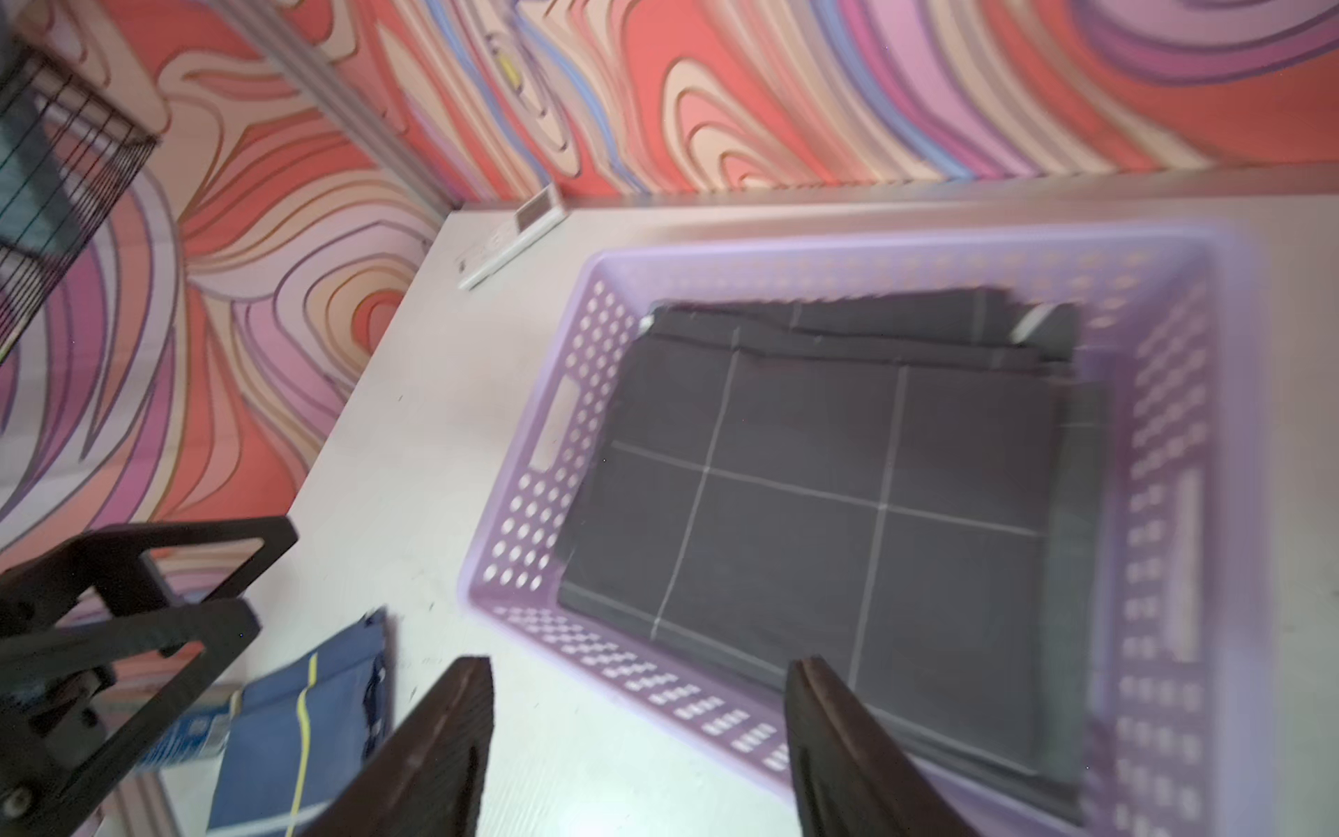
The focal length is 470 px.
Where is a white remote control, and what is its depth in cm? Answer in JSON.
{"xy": [541, 213], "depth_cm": 54.3}
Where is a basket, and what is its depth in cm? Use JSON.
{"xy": [1178, 739], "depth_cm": 15.6}
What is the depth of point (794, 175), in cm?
41.3
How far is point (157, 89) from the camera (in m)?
0.469
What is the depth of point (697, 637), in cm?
25.1
